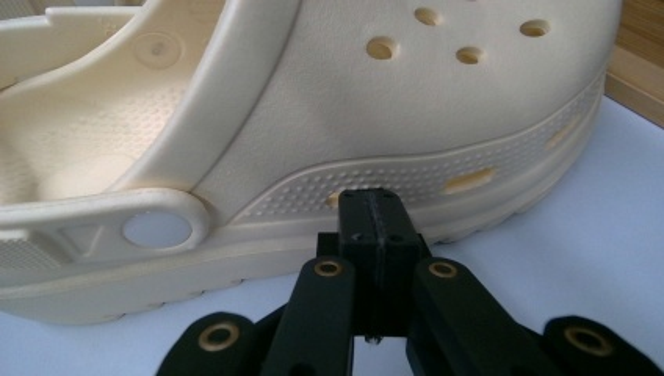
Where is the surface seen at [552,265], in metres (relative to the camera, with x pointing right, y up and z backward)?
(0.081, -0.028, -0.123)

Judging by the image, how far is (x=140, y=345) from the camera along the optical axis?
0.129 metres

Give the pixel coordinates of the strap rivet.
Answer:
(157, 229)

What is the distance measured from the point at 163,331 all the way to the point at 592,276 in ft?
0.503

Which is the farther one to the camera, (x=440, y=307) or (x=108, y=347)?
(x=108, y=347)

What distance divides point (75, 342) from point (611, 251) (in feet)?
0.669

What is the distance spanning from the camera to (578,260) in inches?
4.84

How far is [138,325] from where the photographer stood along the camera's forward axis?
12.5cm

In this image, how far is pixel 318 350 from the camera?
5.0 centimetres

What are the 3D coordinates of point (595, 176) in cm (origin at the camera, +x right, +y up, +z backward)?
(10.8, 0.5, -13.8)

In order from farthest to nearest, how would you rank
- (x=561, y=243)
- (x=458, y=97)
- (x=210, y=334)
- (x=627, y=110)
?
(x=627, y=110) > (x=561, y=243) > (x=458, y=97) > (x=210, y=334)

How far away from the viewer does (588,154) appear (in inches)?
5.66

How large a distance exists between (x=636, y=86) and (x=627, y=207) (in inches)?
2.36

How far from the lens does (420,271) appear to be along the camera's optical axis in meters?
0.069

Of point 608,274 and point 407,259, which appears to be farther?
point 608,274

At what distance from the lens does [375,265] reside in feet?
0.243

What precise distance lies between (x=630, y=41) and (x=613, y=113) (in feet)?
0.158

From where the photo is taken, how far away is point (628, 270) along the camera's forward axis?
0.390 feet
